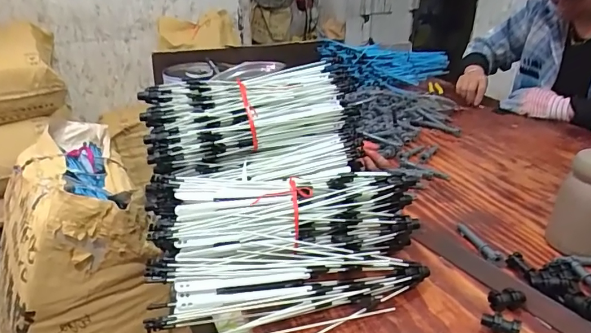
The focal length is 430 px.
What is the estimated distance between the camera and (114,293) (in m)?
0.802

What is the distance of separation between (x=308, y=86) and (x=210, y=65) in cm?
81.4

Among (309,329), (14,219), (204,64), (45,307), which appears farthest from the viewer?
(204,64)

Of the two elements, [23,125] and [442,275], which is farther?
[23,125]

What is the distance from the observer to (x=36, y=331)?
30.03 inches

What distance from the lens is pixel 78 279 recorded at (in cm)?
75.0

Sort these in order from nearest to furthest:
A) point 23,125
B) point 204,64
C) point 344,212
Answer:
point 344,212
point 204,64
point 23,125

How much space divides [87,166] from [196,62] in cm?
59.8

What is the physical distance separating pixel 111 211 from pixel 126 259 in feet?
0.391

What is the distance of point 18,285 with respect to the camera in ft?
2.443

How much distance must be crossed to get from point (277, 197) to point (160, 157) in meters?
0.211

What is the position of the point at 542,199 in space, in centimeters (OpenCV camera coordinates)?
(42.9, 5.7, 74.9)

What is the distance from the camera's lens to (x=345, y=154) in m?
0.651

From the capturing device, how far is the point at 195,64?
1414 millimetres

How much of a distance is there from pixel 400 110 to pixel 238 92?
57.9 cm

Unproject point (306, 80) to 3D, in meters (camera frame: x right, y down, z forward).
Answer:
(0.018, -0.137, 0.690)

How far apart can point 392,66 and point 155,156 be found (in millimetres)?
1070

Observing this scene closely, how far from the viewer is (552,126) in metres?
1.130

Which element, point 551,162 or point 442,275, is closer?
point 442,275

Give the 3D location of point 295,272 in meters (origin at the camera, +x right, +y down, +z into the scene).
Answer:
(0.000, 0.128, 0.517)

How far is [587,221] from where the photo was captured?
1.855ft

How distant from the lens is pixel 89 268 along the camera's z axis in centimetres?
74.7

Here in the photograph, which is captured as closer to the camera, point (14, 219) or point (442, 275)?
point (442, 275)
